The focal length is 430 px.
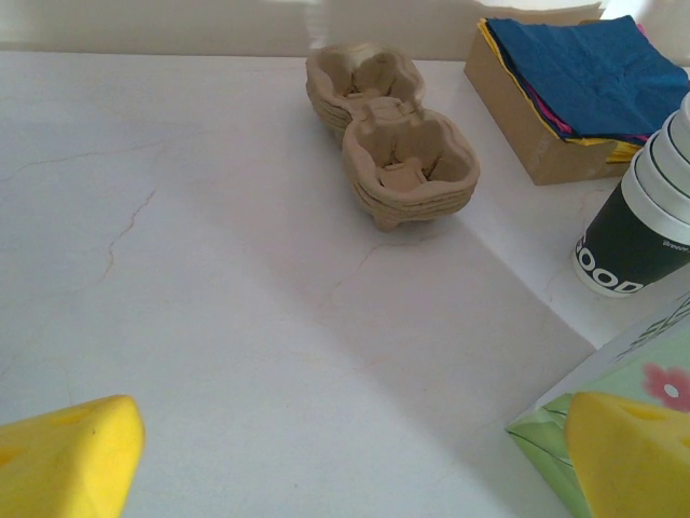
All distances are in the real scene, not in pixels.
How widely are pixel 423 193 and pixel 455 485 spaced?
204mm

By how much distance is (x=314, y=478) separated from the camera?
27.1 cm

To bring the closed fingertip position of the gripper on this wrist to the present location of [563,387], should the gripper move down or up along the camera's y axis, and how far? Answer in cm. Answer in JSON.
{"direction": "down", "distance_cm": 4.4}

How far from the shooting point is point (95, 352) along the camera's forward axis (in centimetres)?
30.4

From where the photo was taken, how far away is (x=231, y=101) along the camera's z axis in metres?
0.471

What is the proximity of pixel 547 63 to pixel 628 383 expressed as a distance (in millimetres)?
381

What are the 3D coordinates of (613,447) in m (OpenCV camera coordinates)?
(0.050, 0.035, 0.078)

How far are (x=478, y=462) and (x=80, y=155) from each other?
438mm

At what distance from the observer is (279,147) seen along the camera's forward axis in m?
0.438

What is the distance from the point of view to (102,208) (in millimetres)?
375

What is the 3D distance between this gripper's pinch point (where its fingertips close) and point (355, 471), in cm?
21.0

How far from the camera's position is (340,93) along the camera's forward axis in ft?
1.445

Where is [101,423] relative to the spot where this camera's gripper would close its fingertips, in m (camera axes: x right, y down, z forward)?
(-0.048, -0.003, -0.013)

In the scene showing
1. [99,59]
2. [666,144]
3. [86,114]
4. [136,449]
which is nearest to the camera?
[136,449]

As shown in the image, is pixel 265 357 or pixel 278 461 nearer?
pixel 278 461

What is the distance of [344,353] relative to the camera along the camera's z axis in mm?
320

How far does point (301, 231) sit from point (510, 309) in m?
0.191

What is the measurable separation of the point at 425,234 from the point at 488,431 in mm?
173

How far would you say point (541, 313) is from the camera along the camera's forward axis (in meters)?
0.354

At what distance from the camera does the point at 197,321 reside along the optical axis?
0.324 meters

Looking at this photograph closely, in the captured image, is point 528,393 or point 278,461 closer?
point 278,461

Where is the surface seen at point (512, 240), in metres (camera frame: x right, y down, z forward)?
(0.156, -0.017, 0.396)

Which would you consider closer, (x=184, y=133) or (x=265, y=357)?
(x=265, y=357)

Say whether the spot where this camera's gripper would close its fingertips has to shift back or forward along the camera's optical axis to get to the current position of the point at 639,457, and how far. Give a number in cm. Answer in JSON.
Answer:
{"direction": "back", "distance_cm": 2.2}

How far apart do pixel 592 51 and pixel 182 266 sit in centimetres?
49.0

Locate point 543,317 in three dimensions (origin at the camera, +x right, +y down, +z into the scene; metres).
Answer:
(0.166, 0.050, 0.353)

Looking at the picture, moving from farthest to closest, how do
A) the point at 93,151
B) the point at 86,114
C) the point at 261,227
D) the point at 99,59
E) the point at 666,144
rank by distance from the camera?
1. the point at 99,59
2. the point at 86,114
3. the point at 93,151
4. the point at 261,227
5. the point at 666,144
